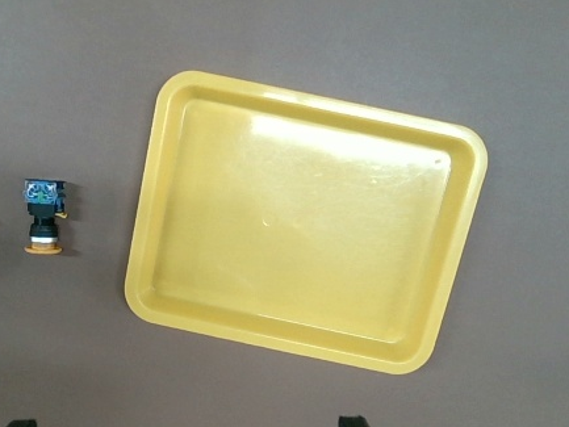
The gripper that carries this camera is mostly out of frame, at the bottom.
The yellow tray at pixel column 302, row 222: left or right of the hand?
Right.
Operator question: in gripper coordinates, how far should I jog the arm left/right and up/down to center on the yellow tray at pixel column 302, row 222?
Right: 0.100 meters, up: 0.035 meters.
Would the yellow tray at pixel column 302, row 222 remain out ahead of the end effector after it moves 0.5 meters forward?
No.
